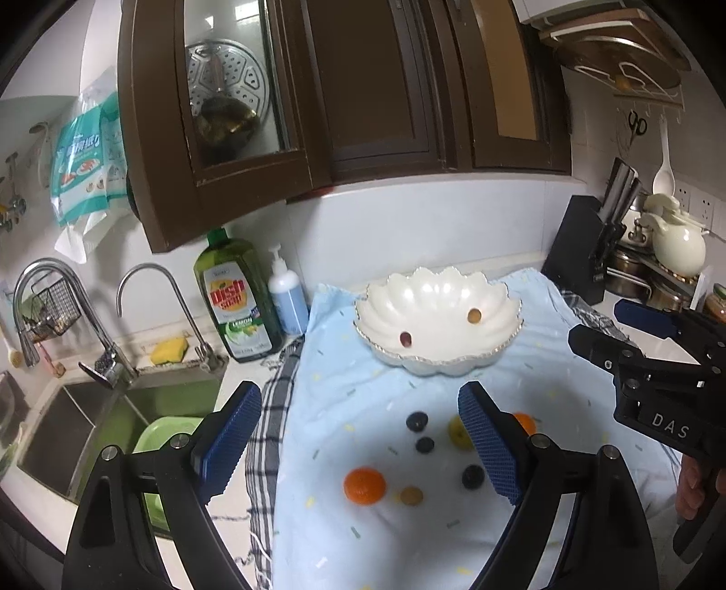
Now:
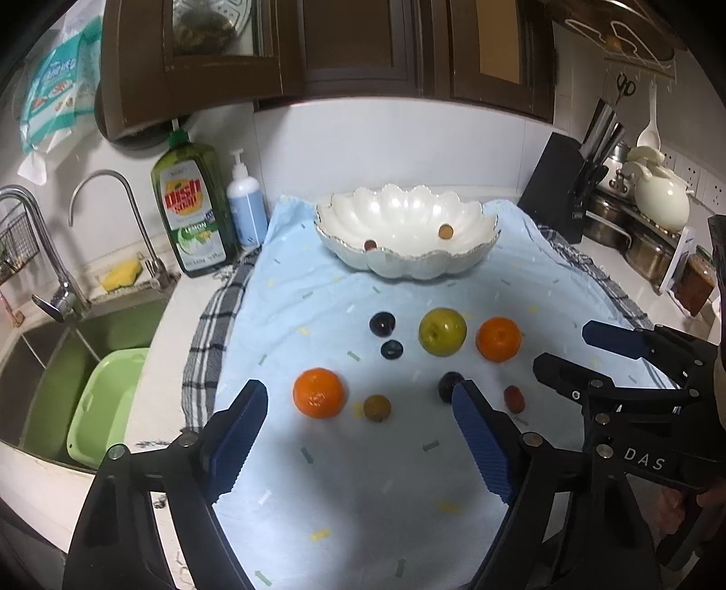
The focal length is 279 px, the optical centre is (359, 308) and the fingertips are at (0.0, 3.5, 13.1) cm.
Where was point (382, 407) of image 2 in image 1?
[416, 496]
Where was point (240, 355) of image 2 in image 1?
[295, 448]
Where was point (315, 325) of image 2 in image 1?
[359, 422]
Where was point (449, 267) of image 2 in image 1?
[477, 363]
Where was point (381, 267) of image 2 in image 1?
[416, 368]
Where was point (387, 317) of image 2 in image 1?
[421, 416]
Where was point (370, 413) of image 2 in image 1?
[406, 501]
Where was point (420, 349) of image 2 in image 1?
[449, 443]
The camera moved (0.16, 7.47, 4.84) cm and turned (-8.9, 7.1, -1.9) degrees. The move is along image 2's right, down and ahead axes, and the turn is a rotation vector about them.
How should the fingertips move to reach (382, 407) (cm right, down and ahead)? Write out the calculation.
Match in image 1: (416, 496)
Lens distortion: too large to triangulate
Depth by eye ≈ 22.1 cm
Right of the camera ≈ 1.9 cm
Down from the camera ≈ 8.2 cm
Offset = (right, down, depth) − fingertips = (1.9, 8.2, 22.1) − (0.0, 3.5, 13.1) = (1.9, 4.7, 9.0) cm
Between the fingers? no
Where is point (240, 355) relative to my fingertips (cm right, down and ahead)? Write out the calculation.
Match in image 1: (295, 448)
Lens distortion: too large to triangulate
Depth by eye ≈ 27.8 cm
Right of the camera ≈ -12.8 cm
Down from the camera ≈ 5.0 cm
Offset = (right, down, depth) − fingertips = (-12.8, 5.0, 27.8) − (0.0, 3.5, 13.1) = (-12.8, 1.5, 14.7) cm
Between the fingers? no
